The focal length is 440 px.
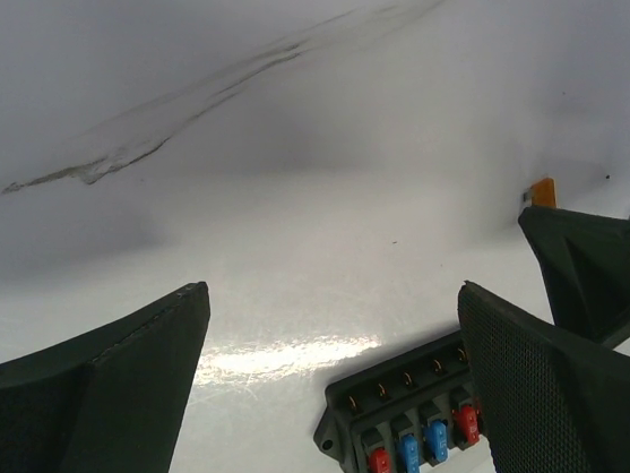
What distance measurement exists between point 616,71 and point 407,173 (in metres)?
0.14

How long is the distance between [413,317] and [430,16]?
0.14m

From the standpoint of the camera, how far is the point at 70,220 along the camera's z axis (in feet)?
0.52

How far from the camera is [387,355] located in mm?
222

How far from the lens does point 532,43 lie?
0.21 meters

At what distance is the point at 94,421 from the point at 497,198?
0.670 feet

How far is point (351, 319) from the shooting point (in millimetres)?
210

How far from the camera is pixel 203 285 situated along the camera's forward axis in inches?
5.57

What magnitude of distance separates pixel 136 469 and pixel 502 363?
0.290 ft

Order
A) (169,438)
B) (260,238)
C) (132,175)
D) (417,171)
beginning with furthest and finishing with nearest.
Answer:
(417,171) → (260,238) → (132,175) → (169,438)

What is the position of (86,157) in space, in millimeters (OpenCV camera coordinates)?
(-79, -27, 155)

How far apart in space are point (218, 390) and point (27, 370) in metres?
0.12

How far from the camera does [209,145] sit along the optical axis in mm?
168

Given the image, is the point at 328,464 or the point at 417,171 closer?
the point at 417,171

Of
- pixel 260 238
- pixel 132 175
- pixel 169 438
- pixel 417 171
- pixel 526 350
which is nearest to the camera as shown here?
pixel 526 350

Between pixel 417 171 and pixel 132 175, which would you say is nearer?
pixel 132 175

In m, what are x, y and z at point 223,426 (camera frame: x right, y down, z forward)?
(-0.041, 0.084, 0.198)

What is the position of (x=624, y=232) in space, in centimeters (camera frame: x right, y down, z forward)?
(11.8, -0.2, 16.3)

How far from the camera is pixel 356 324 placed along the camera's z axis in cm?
21.1

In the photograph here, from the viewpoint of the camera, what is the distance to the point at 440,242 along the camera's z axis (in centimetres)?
21.9

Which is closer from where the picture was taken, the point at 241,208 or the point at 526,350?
the point at 526,350

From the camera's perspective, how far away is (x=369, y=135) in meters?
0.19

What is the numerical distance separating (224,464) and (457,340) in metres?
0.13
